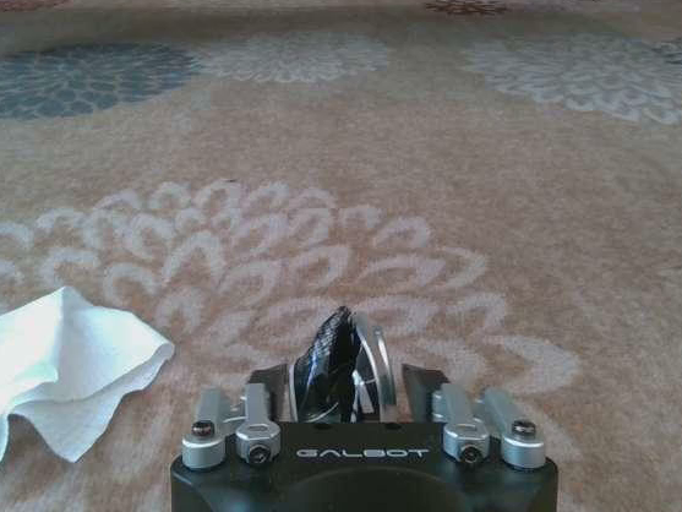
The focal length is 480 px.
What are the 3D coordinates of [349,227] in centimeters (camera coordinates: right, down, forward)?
(0.6, -2.2, 37.0)

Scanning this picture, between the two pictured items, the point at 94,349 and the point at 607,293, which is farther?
the point at 607,293

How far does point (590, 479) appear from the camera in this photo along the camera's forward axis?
21.2cm

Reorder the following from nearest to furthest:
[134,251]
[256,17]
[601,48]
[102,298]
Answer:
[102,298], [134,251], [601,48], [256,17]

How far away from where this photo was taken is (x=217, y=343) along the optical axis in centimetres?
27.0

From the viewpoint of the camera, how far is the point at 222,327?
0.918 feet

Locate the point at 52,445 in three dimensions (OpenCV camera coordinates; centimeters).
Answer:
(-12.7, 8.3, 20.1)

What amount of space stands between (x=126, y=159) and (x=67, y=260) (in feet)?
0.537

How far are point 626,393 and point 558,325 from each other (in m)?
0.052

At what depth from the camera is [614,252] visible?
349mm

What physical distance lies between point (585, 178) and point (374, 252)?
0.231 meters

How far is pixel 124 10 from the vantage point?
107.0cm

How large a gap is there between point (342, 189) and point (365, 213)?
44 mm

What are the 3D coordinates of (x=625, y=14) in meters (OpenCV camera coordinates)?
(0.603, -0.515, 1.049)

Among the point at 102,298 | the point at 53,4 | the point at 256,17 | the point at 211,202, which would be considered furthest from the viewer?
the point at 53,4

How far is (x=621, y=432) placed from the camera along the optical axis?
231 millimetres

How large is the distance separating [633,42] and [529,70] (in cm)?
28.6

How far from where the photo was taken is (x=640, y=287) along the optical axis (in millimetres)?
319

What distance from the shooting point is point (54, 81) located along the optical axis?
2.153 ft

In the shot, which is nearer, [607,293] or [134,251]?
[607,293]

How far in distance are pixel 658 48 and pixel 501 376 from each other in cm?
82.2

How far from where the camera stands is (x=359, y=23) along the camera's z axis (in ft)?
3.133

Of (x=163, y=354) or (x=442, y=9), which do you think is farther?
(x=442, y=9)
